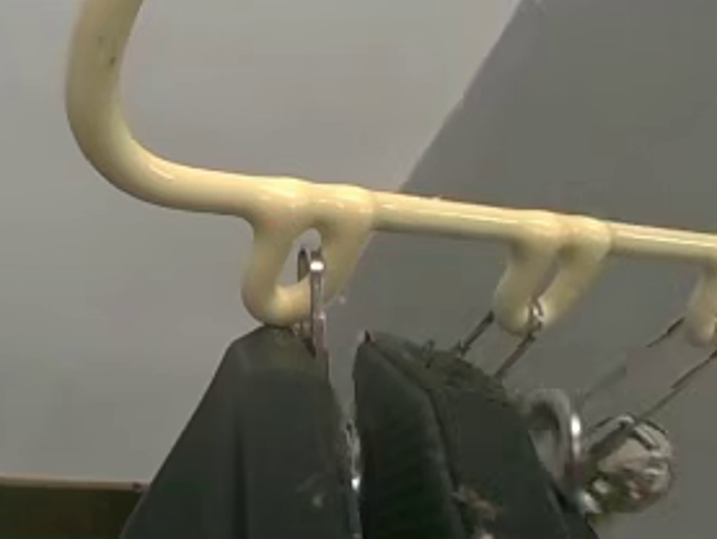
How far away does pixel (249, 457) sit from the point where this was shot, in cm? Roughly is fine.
About 7 cm from the camera.

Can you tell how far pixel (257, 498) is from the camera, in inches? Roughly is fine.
The camera is 3 in from pixel (257, 498).

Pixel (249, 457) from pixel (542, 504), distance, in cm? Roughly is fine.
2 cm

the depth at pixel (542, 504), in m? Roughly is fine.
It's about 0.07 m away.

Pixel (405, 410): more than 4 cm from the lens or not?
Yes.

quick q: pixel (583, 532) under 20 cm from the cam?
Yes.

